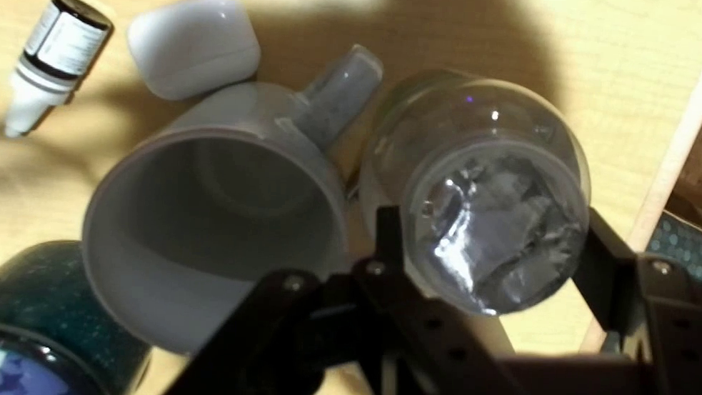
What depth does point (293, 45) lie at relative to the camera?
272 millimetres

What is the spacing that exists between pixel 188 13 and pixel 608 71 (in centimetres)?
22.7

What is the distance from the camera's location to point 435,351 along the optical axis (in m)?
0.09

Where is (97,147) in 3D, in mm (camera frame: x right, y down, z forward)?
(-133, -27, 285)

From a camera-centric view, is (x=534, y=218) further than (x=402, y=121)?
No

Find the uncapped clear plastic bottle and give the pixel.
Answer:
[476, 188]

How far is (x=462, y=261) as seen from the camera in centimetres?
15.5

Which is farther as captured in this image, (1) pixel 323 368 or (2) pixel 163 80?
(2) pixel 163 80

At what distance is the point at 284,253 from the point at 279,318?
16.5 cm

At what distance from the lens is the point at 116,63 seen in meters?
0.27

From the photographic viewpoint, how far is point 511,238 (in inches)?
5.99

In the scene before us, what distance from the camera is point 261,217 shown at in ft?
0.97

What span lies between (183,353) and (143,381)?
6.66 inches

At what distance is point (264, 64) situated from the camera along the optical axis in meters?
0.28

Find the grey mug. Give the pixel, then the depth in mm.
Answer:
(216, 234), 265 mm

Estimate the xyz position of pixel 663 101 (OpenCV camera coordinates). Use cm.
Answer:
(18.4, -5.7, 29.7)

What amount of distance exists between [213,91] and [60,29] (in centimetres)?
7.0

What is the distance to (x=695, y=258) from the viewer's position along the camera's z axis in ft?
2.32

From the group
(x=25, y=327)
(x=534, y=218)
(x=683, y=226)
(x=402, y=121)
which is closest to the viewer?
(x=534, y=218)
